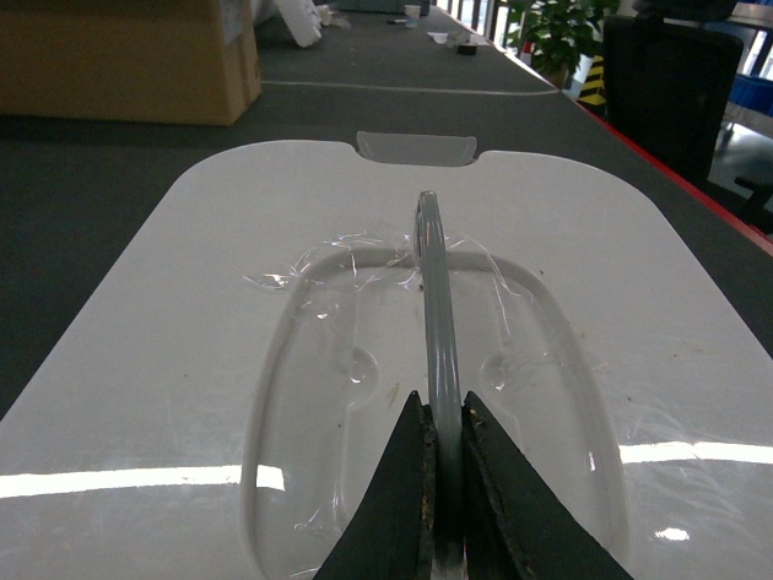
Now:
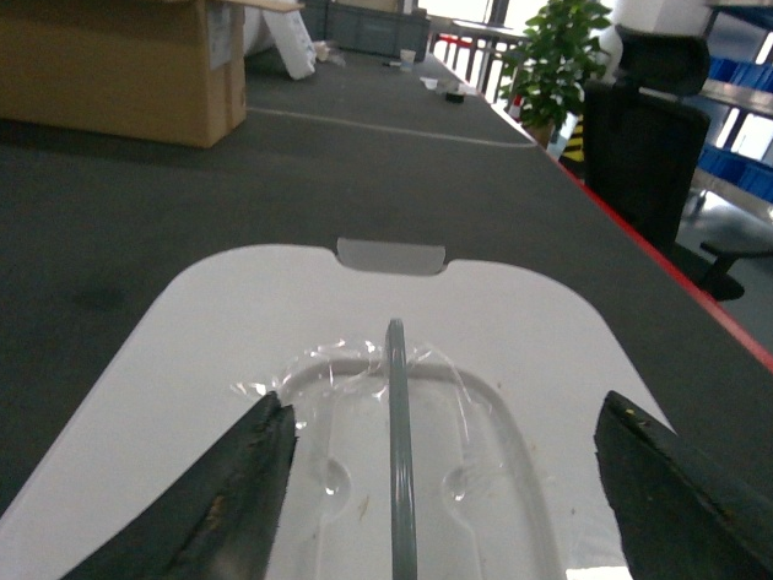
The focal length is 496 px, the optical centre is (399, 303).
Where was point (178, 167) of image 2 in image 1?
[204, 147]
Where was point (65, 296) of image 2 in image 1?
hidden
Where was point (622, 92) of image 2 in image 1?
[645, 25]
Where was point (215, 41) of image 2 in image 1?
[226, 14]
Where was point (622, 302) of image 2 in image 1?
hidden
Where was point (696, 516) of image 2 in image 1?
on the gripper
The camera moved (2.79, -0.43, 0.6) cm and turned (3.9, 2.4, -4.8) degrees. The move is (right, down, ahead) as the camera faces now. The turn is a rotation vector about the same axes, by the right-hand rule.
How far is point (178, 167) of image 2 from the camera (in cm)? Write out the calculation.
Same point in image 1: (204, 147)
Lens distortion: small
With the camera's turn undone = (204, 147) rotated by (-3.9, -2.4, 4.8) degrees = (196, 165)
Disparity in x = 196 - 178 = 18 px
Pixels from centre = 196 - 399 = -203 px
Depth = (focal length * move right - pixels from centre * move ahead) / disparity = (496 * 2.79 - (-203) * 0.6) / 18 = (1383.84 - (-121.8)) / 18 = 1505.64 / 18 = 83.6 cm
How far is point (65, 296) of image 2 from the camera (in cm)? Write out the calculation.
Same point in image 1: hidden, so can't triangulate
Depth by eye ~ 48.4 cm
